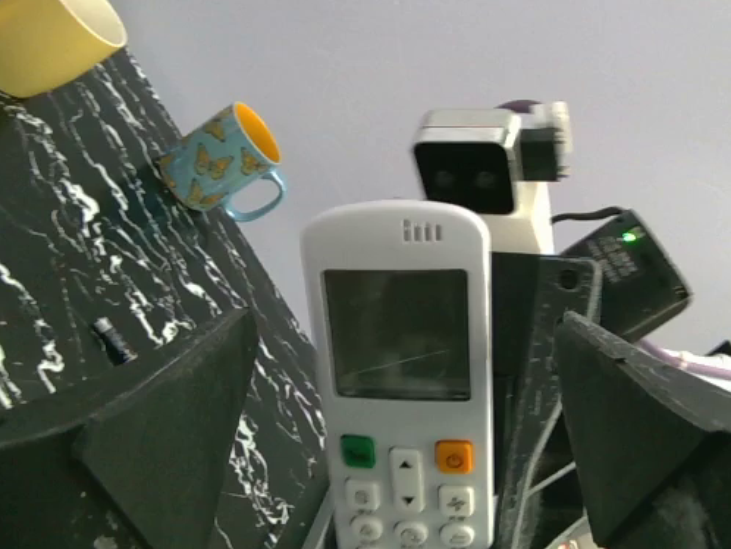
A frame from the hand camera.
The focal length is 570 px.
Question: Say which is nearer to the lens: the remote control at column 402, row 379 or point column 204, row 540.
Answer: point column 204, row 540

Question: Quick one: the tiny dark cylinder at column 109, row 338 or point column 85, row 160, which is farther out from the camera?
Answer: point column 85, row 160

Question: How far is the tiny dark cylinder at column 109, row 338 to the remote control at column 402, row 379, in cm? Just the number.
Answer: 37.7

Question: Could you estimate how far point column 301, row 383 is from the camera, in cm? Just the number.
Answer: 71.0

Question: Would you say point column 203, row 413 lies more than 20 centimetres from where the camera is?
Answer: no

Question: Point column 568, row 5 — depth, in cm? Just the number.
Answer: 71.1

